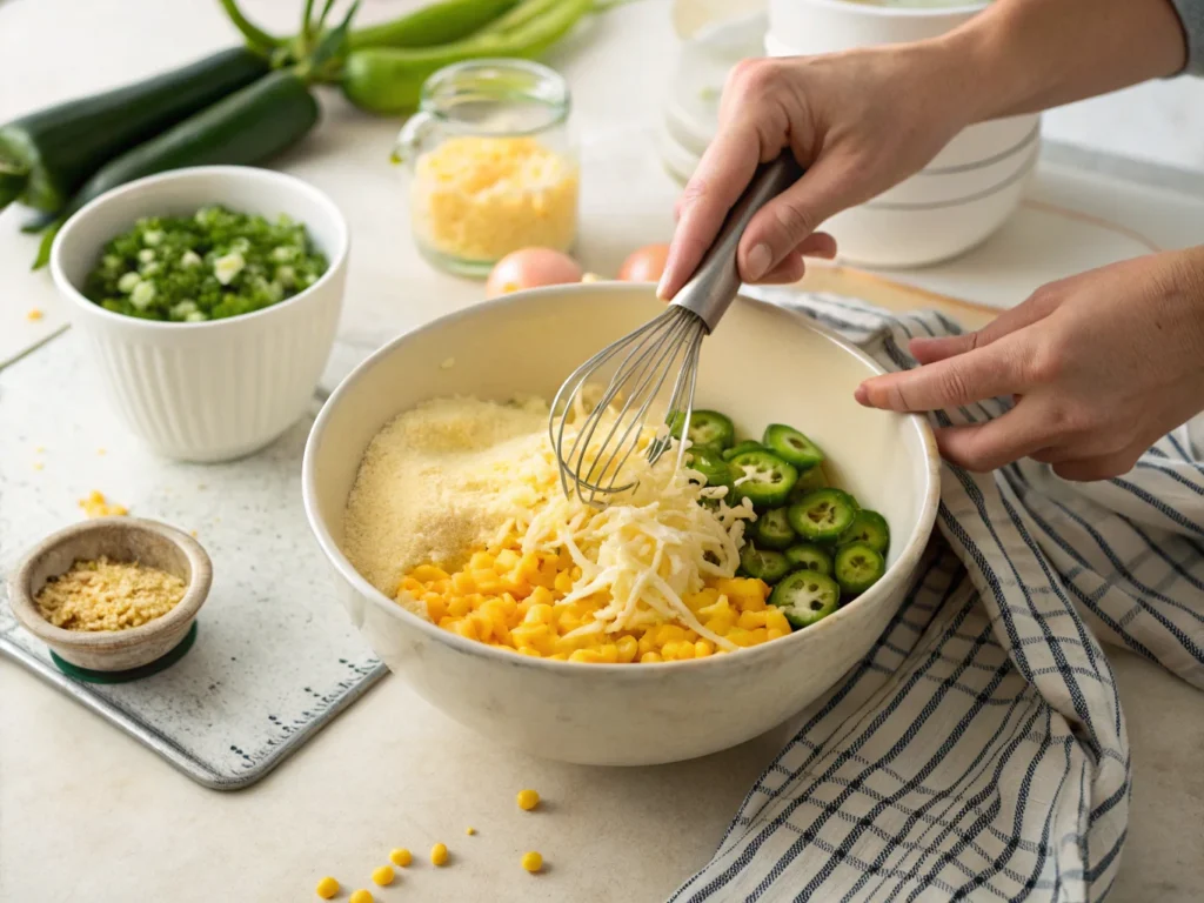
Question: In the real world, how wide is the striped white bowl located at <209, 356> (centimetres)? Return JSON.
Answer: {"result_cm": 13.3}

Question: Of the two, the striped white bowl located at <209, 356> and the dark green zucchini located at <209, 139>, which is closest to the camera? Return JSON.
Answer: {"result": "striped white bowl"}

Question: Let me check the distance from the striped white bowl located at <209, 356> to the dark green zucchini located at <209, 139>. Give it in centimetres. Return JSON.
Answer: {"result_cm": 28.7}

